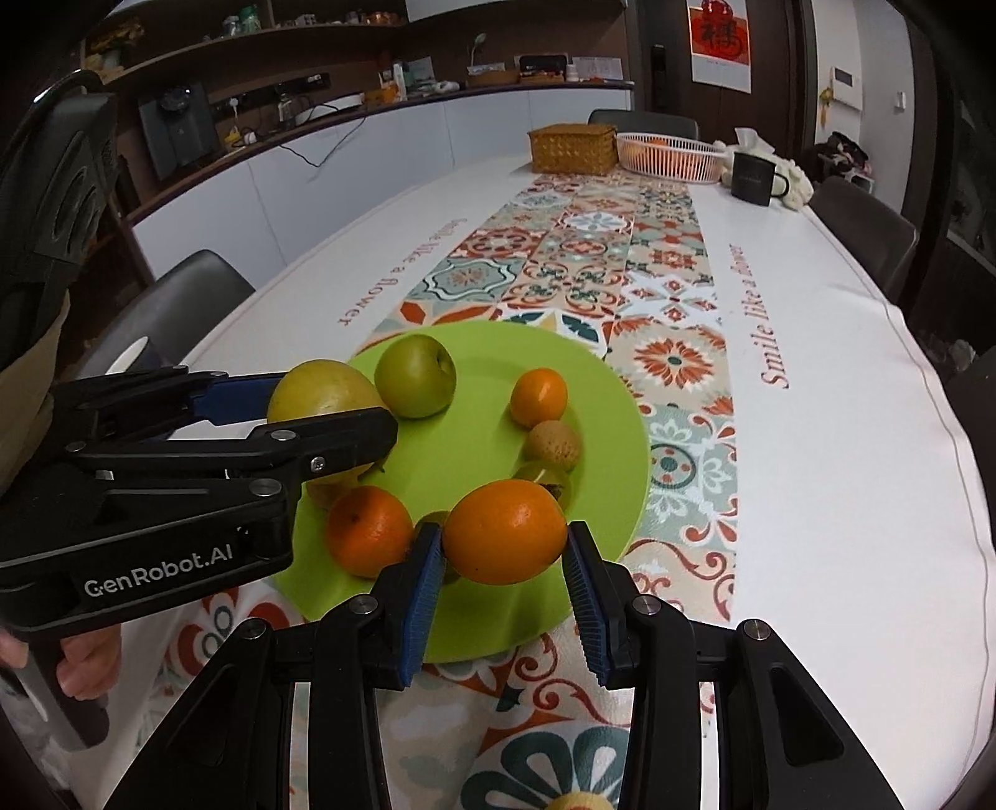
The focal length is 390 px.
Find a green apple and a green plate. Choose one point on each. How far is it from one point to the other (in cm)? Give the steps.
Green apple: pixel (416, 372), depth ≈ 20.3 cm
Green plate: pixel (444, 457), depth ≈ 21.1 cm
Offset across the image ≈ 4.8 cm
Depth offset = 21.1 − 20.3 = 0.8 cm
Total distance = √(offset across the image² + depth offset²) = √(4.8² + 0.8²) = 4.9 cm
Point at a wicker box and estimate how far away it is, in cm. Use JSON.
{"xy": [561, 147], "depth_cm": 60.0}
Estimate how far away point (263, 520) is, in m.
0.060
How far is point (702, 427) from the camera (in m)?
0.210
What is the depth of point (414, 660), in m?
0.071
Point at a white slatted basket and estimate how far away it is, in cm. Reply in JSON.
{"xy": [658, 156], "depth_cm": 57.0}
